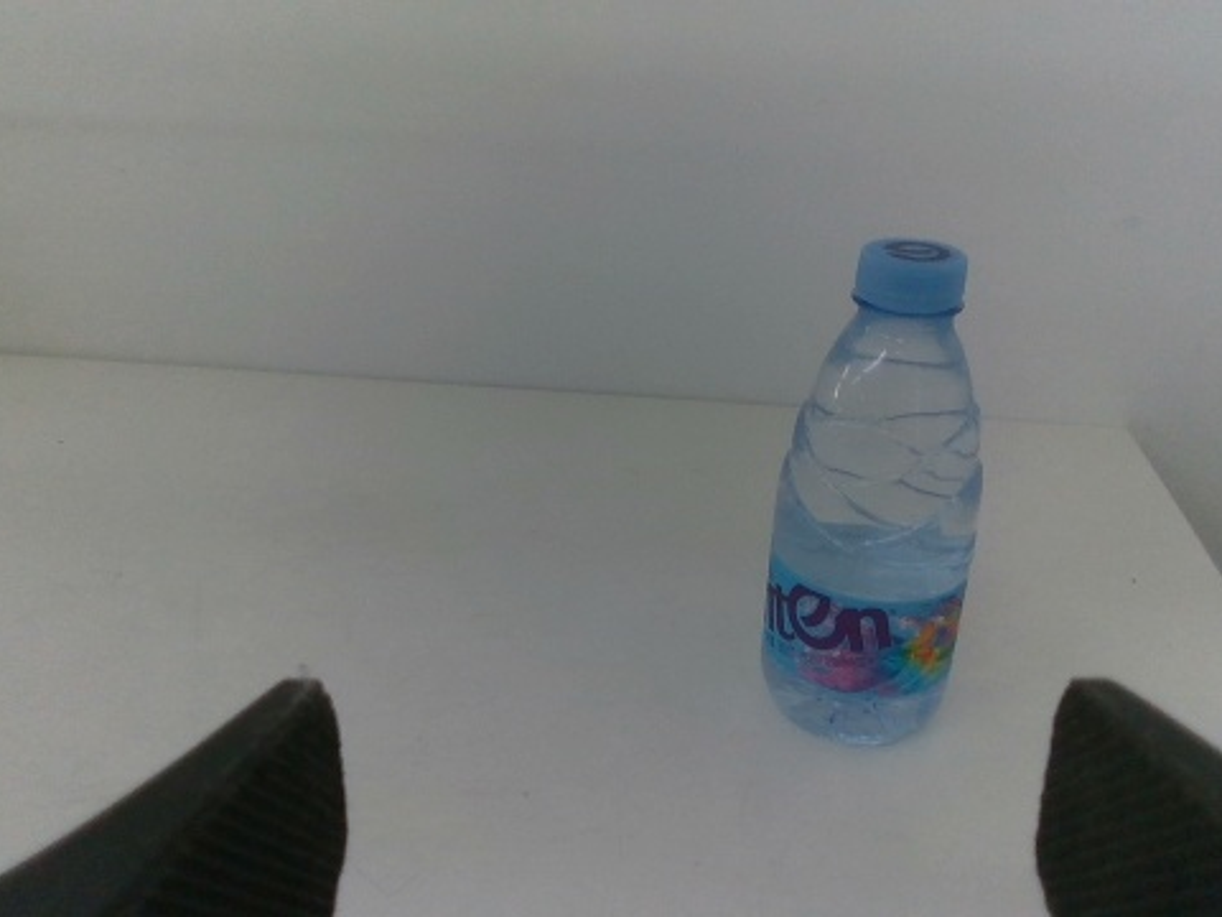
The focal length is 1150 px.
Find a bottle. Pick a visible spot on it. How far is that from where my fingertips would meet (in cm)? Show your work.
Where the fingertips would meet: pixel (699, 763), depth ≈ 11.9 cm
Bottle: pixel (879, 469), depth ≈ 34.6 cm
Ahead = object depth - fingertip depth = 34.6 - 11.9 = 22.7 cm
Right of the fingertips ≈ 6.7 cm
Down from the fingertips ≈ -2.8 cm
Total distance = √(ahead² + right² + down²) = √(22.7² + 6.7² + (-2.8)²) = 23.8 cm
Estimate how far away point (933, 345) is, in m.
0.338
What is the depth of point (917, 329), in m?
0.336
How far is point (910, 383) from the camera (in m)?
0.340
